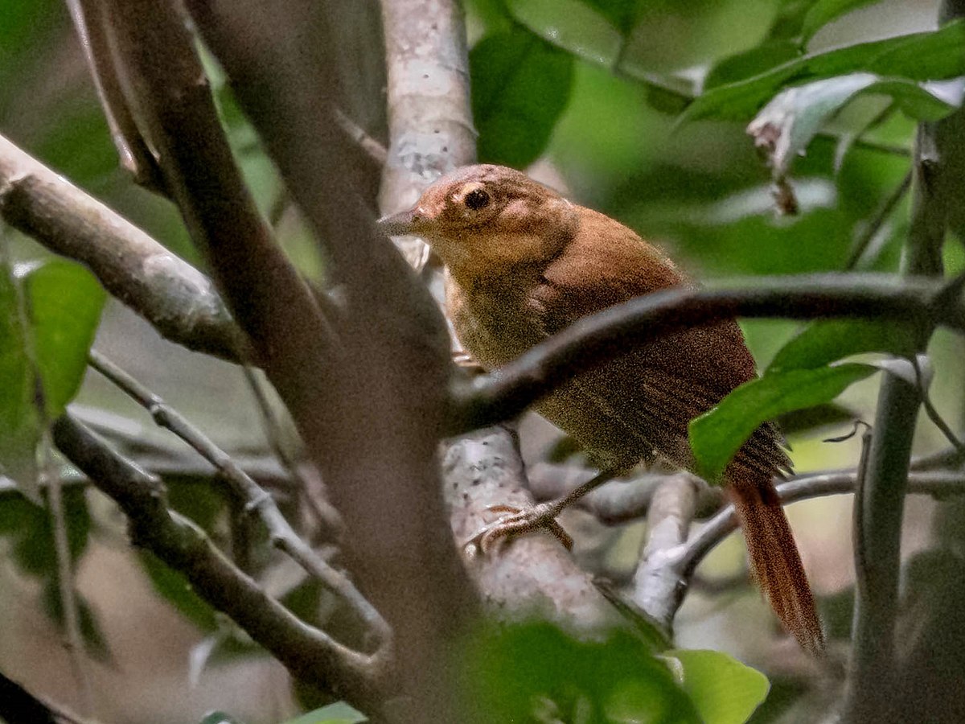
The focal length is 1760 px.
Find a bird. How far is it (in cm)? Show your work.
Pixel: (622, 396)
Edges: (445, 175), (823, 647)
Size in pixels = sqrt((823 - 445)^2 + (647 - 175)^2) = 605 px
Real size: about 16.0 cm
Depth = focal length * real size / size in pixels = 1760 * 16.0 / 605 = 46.5 cm
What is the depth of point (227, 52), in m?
0.242
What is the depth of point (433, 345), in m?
0.257
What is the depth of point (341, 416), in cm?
25.3
